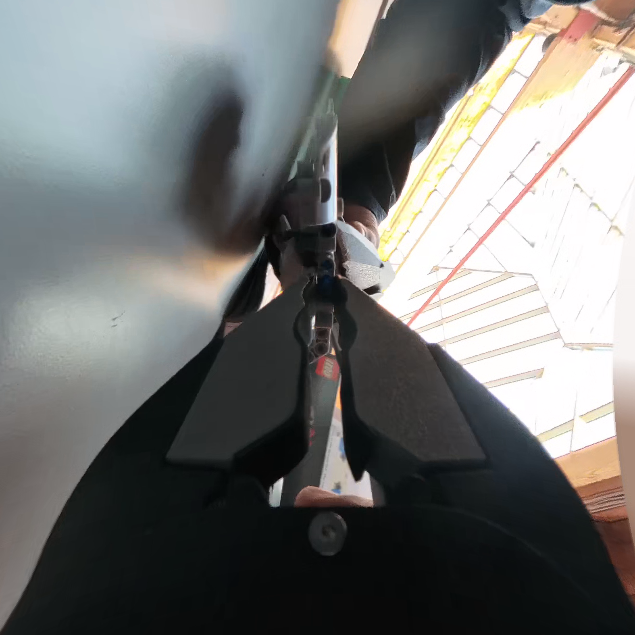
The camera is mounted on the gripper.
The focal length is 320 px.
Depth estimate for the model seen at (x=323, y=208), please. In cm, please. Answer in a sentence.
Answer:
The model seen at (x=323, y=208) lies at roughly 12.8 centimeters from the camera.
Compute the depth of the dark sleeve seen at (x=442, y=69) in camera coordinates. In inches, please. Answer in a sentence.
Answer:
From the viewpoint of this photo, the dark sleeve seen at (x=442, y=69) is 11.2 inches away.
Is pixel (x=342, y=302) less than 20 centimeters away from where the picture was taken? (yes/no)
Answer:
yes
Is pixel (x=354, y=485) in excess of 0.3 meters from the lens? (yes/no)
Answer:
yes
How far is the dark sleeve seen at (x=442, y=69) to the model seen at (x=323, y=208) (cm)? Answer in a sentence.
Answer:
The Euclidean distance from the dark sleeve seen at (x=442, y=69) to the model seen at (x=323, y=208) measures 26.4 centimeters.
